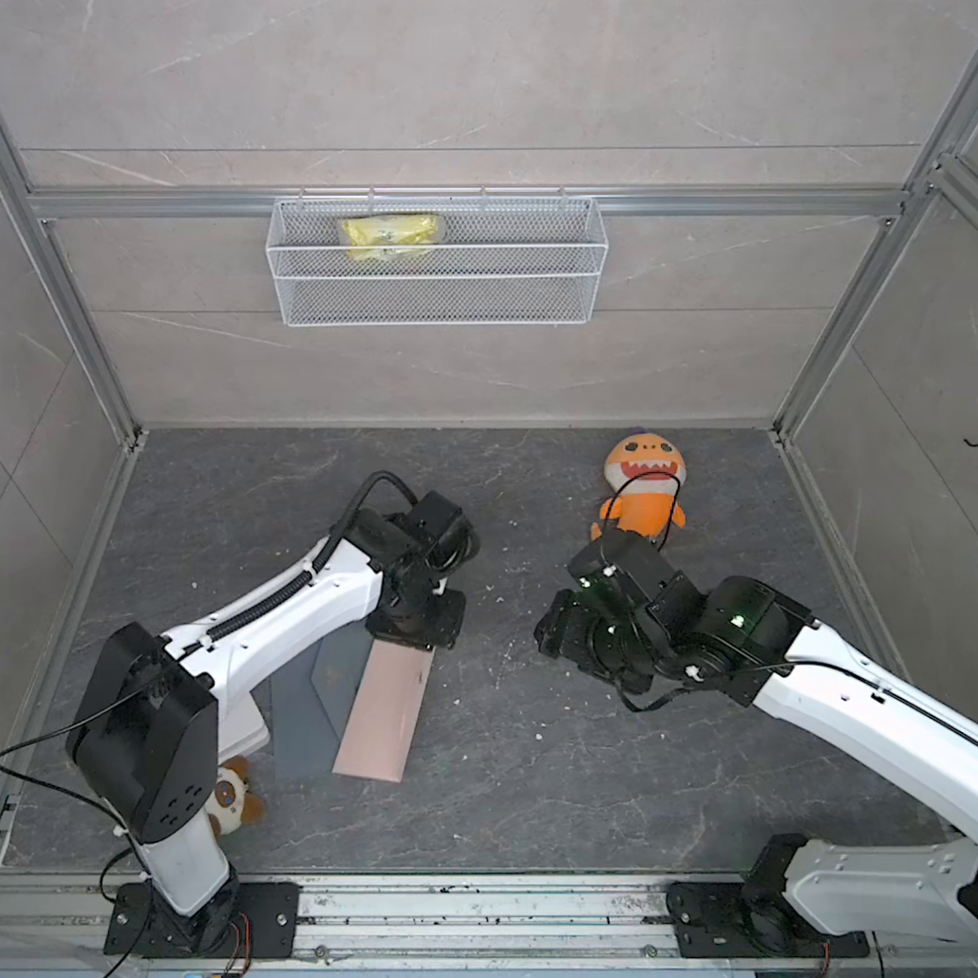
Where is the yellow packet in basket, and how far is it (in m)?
(393, 239), 0.853 m
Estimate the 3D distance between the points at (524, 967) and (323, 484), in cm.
71.7
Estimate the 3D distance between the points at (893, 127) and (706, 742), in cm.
81.6
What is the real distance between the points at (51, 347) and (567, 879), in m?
1.008
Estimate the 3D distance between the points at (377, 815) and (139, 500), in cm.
63.7
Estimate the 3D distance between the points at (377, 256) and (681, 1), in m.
0.443
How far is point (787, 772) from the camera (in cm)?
86.0
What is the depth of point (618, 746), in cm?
87.7
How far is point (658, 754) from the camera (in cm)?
87.5
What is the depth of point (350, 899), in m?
0.773
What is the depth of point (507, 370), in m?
1.187
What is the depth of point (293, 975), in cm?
72.5
